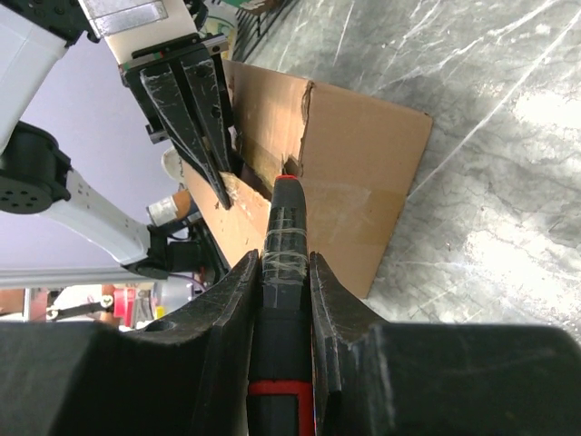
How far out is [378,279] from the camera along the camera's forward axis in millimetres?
300

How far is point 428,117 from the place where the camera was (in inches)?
9.91

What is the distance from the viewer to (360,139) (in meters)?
0.234

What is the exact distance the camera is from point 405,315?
10.73 inches

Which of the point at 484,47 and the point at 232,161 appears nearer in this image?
the point at 484,47

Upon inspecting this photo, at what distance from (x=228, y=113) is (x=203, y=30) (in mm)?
318

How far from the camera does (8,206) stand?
0.412 m

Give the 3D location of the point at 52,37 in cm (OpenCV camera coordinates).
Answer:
(-19.9, -14.4, 28.5)

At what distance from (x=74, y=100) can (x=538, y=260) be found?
0.857m

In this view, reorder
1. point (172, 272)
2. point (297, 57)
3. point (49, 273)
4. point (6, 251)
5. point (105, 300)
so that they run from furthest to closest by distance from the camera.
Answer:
point (105, 300)
point (49, 273)
point (6, 251)
point (172, 272)
point (297, 57)

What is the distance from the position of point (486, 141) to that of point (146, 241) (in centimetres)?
55.8

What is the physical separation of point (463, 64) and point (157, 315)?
1044 mm

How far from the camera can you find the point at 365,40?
12.87 inches

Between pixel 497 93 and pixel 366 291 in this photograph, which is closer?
pixel 497 93

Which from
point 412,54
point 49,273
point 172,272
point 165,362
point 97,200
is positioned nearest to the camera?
point 165,362

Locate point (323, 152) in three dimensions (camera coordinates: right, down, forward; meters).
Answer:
(0.017, -0.041, 0.227)

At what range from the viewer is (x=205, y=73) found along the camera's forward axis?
255mm

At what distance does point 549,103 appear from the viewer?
0.192 meters

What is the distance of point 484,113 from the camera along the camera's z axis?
224 millimetres

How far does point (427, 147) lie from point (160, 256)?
20.87 inches

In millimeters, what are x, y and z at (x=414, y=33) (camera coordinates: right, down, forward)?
(91, -143, 277)

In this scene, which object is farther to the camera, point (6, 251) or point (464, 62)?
point (6, 251)

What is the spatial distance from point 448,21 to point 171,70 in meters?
0.198
